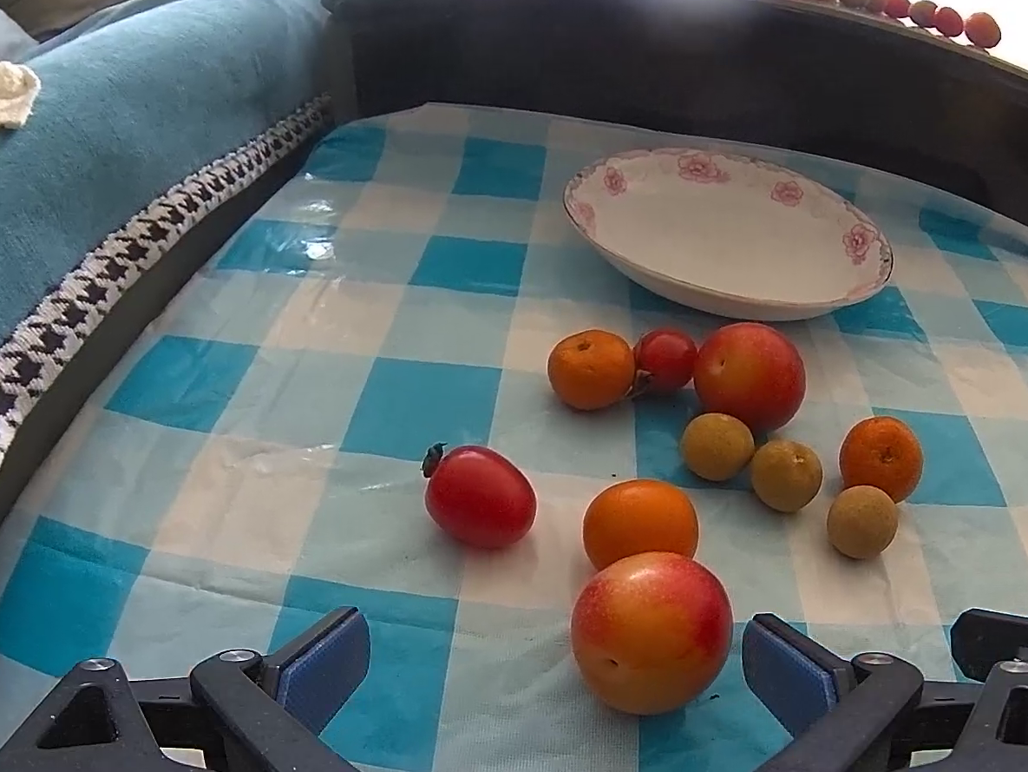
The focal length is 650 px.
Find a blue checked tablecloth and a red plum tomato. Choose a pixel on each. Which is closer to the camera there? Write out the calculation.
Blue checked tablecloth: at (422, 397), depth ~ 26.2 cm
Red plum tomato: at (481, 496), depth ~ 20.1 cm
Depths: 20.1 < 26.2
Closer to the camera: red plum tomato
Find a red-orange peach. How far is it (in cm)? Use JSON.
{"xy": [651, 632], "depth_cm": 15.6}
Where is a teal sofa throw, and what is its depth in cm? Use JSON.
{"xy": [41, 214], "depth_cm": 17.9}
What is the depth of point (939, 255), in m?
0.380
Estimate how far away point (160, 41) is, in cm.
25.2
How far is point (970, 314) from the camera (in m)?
0.334
